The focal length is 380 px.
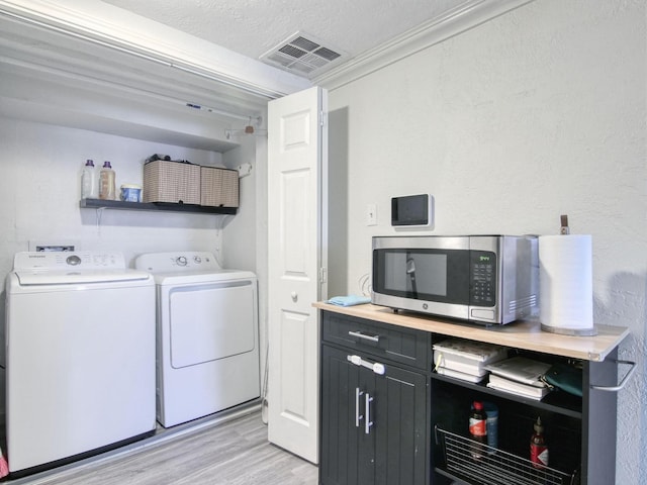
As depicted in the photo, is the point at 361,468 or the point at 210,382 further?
the point at 210,382

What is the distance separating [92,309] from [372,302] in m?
1.55

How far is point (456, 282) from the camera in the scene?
1.37m

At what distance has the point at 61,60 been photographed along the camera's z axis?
1947 millimetres

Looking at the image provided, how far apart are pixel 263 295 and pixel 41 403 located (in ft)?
4.59

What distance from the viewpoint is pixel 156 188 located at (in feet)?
8.98

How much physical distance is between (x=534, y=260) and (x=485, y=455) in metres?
0.75

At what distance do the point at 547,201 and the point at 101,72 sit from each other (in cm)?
236

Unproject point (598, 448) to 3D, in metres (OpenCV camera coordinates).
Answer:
(0.85, 0.63, 1.16)

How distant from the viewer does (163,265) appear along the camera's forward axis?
9.54ft

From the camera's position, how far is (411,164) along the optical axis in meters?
2.01

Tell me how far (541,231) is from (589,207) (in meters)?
0.19

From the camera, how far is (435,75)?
75.2 inches

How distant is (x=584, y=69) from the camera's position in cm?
144

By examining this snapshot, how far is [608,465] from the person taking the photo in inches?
50.3

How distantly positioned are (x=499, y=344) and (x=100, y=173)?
9.02 feet

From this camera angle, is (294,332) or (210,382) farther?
(210,382)

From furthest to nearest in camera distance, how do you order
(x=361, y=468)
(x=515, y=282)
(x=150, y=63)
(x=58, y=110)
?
(x=58, y=110), (x=150, y=63), (x=361, y=468), (x=515, y=282)

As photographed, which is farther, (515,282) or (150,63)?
(150,63)

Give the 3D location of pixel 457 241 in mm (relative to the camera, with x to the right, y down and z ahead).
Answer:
(487, -2, 1367)

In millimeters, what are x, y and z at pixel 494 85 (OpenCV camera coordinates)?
(771, -707, 1693)

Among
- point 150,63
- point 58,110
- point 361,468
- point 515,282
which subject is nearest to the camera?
point 515,282

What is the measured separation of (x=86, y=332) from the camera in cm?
206
